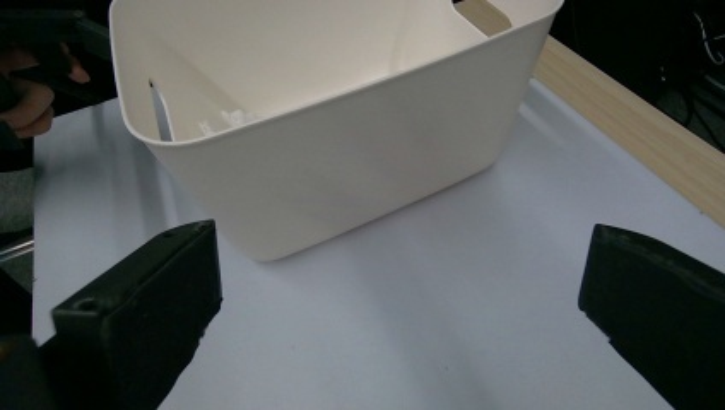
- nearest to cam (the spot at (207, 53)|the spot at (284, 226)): the spot at (284, 226)
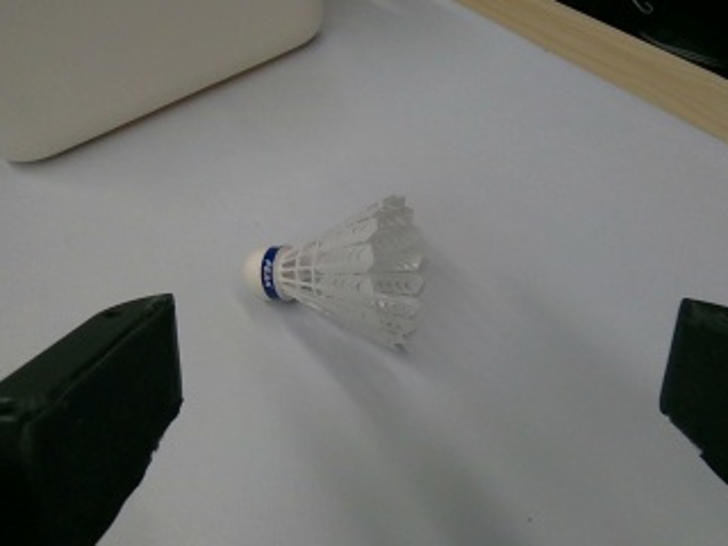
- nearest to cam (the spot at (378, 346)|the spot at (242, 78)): the spot at (378, 346)
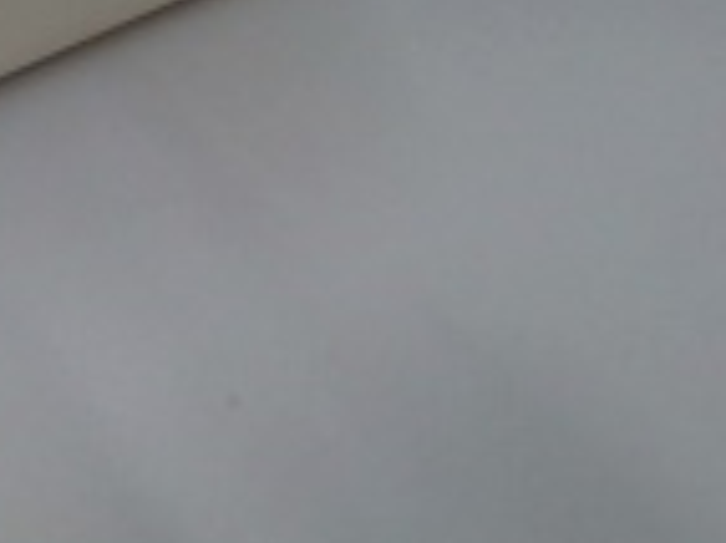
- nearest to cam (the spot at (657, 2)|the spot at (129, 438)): the spot at (129, 438)
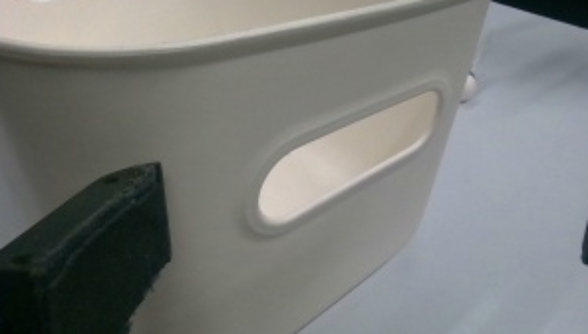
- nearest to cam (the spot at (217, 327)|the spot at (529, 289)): the spot at (217, 327)
